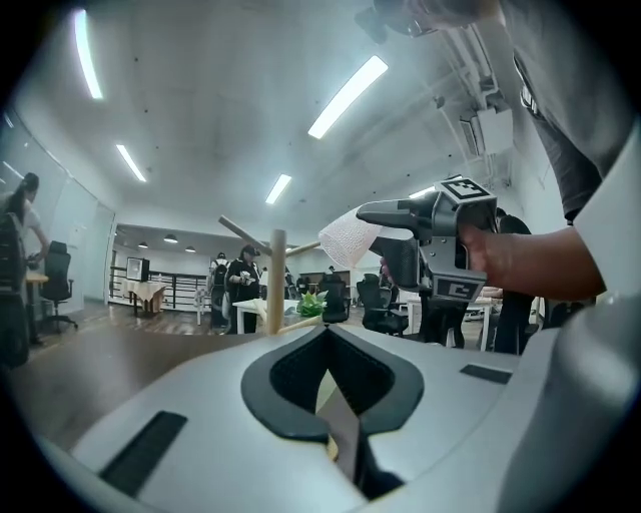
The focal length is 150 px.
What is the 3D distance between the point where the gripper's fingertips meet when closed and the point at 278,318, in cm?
8.3

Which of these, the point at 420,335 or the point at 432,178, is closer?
the point at 420,335

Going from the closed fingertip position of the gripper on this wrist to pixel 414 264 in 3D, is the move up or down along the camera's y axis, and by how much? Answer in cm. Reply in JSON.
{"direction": "up", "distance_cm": 3.7}

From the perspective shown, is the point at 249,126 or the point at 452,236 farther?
the point at 249,126

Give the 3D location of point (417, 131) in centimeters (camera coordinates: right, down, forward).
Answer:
(168.6, -214.8, 198.6)

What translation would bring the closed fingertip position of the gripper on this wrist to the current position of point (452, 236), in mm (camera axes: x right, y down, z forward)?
(134, -71, 25)

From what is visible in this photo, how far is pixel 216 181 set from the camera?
338.5 cm

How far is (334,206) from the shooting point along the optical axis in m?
4.87

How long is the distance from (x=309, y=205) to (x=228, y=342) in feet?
15.53

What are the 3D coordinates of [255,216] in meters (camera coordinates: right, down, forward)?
(-2.004, -1.089, 4.314)

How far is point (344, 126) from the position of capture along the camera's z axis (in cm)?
216.1

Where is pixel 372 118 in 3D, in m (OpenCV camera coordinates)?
(0.826, -2.215, 1.942)

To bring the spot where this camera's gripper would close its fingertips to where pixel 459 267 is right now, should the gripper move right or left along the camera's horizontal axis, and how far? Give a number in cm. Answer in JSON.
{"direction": "right", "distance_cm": 13.1}

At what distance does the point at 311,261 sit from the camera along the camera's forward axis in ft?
21.27

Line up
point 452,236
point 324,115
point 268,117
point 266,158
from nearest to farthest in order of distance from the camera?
point 452,236, point 324,115, point 268,117, point 266,158

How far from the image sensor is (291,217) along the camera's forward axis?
504.6 centimetres

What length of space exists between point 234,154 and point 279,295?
383.6 cm

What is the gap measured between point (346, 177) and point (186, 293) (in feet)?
17.79

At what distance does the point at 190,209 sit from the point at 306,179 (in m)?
3.24

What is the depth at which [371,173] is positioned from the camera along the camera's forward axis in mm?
3279

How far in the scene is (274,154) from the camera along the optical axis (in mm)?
2833

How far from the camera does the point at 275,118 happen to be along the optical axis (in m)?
2.02

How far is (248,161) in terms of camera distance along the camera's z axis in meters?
2.96

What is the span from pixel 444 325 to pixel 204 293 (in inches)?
142.17

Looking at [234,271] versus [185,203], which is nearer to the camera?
[234,271]

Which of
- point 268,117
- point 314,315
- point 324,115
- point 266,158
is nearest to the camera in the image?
point 314,315

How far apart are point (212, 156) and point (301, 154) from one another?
6.706 ft
